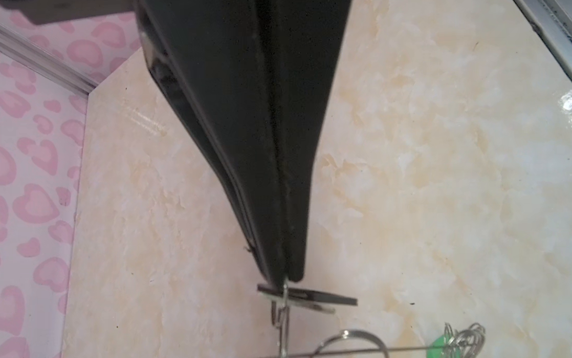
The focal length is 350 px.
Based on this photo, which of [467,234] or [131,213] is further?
[131,213]

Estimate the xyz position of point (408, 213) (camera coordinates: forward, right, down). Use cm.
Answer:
(31.7, 10.9, 3.0)

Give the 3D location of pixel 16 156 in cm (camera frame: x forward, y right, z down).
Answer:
(63.0, -49.4, -3.7)

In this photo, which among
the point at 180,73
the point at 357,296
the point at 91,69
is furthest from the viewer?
the point at 91,69

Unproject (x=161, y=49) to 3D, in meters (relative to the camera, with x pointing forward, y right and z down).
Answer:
(0.074, -0.026, -0.025)

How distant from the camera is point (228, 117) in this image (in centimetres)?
7.7

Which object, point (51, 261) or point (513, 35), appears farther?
point (51, 261)

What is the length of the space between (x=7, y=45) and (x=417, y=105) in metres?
0.773

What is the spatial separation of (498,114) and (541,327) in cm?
15.8

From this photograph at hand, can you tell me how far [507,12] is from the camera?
329 mm

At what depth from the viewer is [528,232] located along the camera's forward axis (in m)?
0.265

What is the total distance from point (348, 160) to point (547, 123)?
166mm

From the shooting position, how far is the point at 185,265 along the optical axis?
0.447m

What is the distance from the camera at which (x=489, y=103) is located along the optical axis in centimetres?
31.1

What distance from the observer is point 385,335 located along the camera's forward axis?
293 millimetres

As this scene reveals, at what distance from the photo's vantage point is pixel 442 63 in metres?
0.347

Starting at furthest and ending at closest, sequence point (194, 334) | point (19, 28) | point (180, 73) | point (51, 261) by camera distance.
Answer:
point (19, 28)
point (51, 261)
point (194, 334)
point (180, 73)

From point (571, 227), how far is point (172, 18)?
29.6 centimetres

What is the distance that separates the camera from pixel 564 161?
26.8 cm

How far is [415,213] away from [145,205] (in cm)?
39.7

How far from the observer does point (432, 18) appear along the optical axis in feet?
1.215

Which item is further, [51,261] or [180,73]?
[51,261]

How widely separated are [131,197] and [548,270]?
0.536m
